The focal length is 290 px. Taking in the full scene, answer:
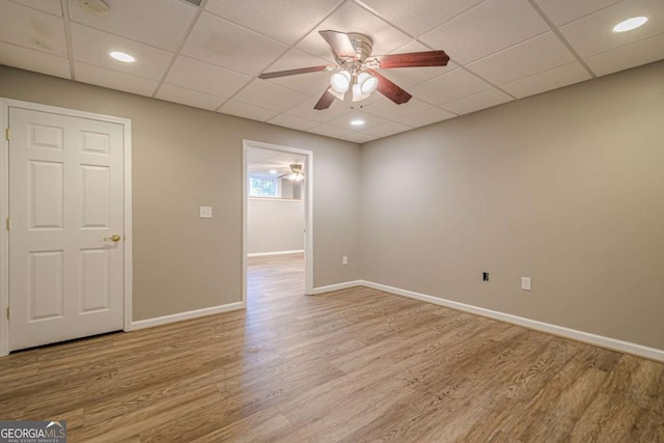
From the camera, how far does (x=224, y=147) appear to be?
3.67 m

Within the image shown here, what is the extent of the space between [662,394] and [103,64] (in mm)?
4864

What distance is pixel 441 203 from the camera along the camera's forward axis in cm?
398

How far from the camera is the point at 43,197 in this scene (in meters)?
2.66

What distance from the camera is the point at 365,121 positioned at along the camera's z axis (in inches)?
154

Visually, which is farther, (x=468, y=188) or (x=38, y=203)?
(x=468, y=188)

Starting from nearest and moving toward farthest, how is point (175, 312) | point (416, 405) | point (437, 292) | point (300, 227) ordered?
point (416, 405)
point (175, 312)
point (437, 292)
point (300, 227)

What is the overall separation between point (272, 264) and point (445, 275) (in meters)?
4.63

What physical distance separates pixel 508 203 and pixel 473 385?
6.85ft

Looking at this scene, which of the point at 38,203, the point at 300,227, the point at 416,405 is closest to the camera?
the point at 416,405

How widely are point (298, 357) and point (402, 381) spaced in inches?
34.6

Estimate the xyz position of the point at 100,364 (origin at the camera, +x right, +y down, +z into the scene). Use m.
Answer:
(-1.88, 1.16, 2.38)

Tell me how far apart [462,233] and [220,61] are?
3.27 m

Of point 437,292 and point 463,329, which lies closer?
point 463,329

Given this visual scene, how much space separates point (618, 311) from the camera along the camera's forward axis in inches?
103

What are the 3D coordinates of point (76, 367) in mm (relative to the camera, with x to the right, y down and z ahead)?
(-2030, 1161, 2324)

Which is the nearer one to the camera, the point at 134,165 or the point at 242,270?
the point at 134,165

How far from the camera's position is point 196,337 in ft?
9.50

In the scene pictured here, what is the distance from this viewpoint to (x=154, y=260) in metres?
3.20

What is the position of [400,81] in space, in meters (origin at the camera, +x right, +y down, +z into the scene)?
(0.65, -1.31, 2.75)

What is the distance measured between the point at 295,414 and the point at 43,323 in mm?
2581

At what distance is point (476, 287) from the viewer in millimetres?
3617

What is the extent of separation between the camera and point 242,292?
380 centimetres
